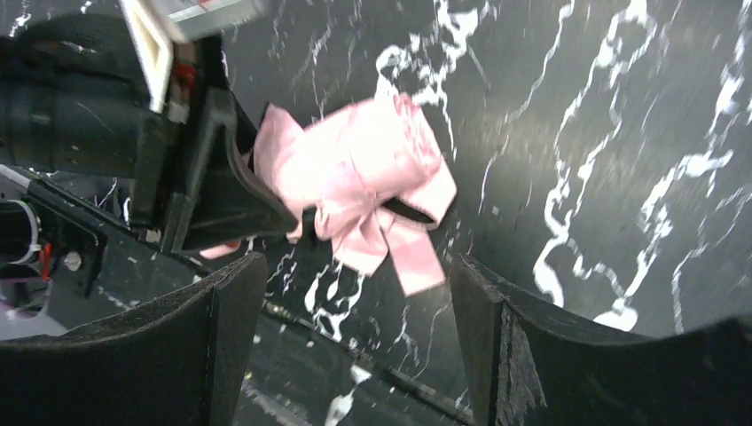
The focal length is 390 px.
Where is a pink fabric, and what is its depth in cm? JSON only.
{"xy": [364, 159], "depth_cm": 23.4}
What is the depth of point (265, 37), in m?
0.329
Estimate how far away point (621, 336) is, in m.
0.068
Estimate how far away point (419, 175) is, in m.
0.254
